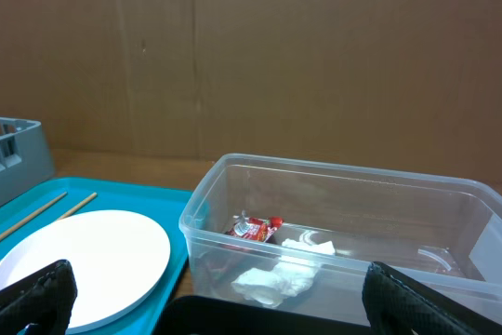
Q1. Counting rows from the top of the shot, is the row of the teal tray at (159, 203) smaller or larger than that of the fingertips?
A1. smaller

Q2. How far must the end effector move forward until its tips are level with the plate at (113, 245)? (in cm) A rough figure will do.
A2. 23 centimeters

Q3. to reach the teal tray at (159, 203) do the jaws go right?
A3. nope

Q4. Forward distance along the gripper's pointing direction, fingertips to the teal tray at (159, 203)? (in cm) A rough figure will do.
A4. 34 centimeters

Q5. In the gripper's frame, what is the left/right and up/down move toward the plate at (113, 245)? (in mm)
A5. 132 millimeters to the left; 176 millimeters down

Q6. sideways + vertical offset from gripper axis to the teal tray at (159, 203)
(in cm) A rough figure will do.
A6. 9 centimeters to the left; 18 centimeters down

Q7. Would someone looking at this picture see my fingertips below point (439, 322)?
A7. nope

